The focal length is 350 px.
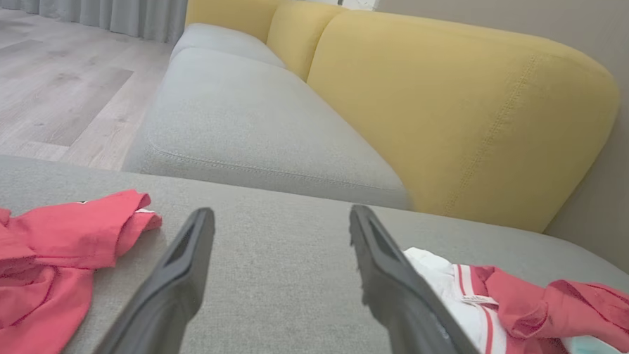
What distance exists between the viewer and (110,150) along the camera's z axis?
3.750 feet

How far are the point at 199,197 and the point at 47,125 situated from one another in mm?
1168

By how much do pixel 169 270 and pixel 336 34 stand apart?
56.99 inches

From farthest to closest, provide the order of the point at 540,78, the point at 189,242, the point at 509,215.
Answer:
the point at 509,215
the point at 540,78
the point at 189,242

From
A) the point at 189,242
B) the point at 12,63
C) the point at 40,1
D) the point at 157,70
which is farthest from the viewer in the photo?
the point at 40,1

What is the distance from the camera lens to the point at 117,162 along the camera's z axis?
1.088 metres

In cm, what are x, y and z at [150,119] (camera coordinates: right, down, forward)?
(-32.3, -11.4, 65.1)

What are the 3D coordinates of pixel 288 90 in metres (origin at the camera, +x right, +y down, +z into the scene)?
(-0.084, -0.273, 1.090)

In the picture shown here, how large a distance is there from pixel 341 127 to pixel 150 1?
10.308ft

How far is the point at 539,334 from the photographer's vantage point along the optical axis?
266 mm

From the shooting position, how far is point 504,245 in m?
0.521

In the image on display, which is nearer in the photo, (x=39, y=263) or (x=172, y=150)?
(x=39, y=263)

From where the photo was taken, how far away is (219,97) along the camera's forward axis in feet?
2.585

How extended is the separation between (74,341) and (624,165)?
0.939 meters

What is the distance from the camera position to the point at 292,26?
6.607 feet

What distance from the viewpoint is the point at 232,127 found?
659mm

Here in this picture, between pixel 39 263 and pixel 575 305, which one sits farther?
pixel 575 305

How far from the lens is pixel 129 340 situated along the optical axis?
0.192 ft

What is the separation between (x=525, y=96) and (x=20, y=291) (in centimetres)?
73.6

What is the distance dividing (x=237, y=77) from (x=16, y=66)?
142.5cm

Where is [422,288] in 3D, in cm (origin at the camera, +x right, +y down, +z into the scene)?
(2.3, 2.4, 7.5)

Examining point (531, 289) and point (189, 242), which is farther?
point (531, 289)

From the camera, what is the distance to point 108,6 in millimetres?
3057
